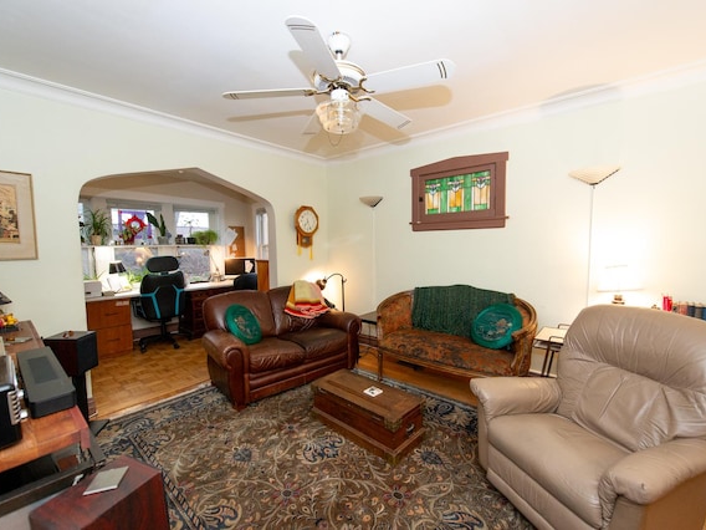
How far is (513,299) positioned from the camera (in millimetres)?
3142

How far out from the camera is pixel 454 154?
3.57 metres

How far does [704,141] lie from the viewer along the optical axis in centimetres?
234

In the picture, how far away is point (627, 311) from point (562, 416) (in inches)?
28.8

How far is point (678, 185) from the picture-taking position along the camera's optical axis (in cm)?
244

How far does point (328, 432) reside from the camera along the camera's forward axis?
2405 mm

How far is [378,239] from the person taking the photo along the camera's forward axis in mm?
4341

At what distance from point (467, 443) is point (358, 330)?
1.64 meters

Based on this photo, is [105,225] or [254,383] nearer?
[254,383]

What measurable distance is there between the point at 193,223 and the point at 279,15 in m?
4.53

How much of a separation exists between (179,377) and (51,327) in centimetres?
120

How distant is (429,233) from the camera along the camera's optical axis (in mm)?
3831

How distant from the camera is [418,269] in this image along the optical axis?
3.97 m

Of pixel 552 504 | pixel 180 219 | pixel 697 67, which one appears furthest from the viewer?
pixel 180 219

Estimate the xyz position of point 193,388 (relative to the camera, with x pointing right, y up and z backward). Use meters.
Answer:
(-1.55, -1.20, -3.15)

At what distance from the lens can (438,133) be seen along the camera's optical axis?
3629 millimetres

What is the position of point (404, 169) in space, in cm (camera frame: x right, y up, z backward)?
(65, 119, -399)

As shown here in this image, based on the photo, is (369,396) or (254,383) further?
(254,383)

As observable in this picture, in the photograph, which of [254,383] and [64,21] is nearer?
[64,21]

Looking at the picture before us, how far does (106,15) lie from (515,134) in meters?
3.27

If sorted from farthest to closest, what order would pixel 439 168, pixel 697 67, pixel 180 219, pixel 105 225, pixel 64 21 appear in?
pixel 180 219
pixel 105 225
pixel 439 168
pixel 697 67
pixel 64 21

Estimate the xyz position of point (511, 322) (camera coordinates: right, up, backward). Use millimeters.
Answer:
(1444, -525, -2887)

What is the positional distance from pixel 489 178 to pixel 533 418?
2399mm
